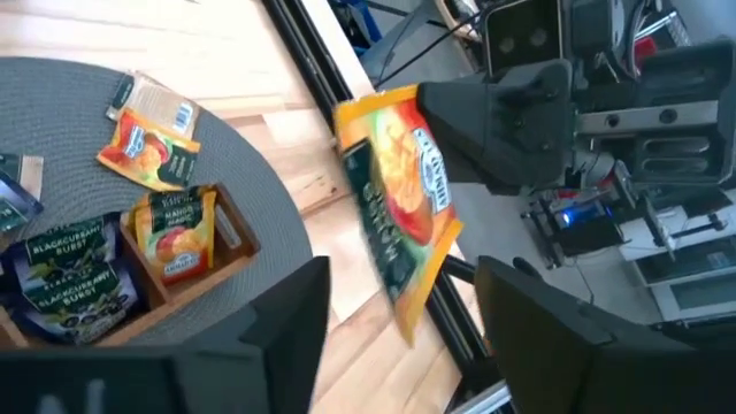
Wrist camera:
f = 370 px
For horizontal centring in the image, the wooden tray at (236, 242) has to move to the right.
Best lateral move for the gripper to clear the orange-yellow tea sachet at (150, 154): right.
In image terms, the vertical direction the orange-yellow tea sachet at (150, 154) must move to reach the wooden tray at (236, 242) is down.
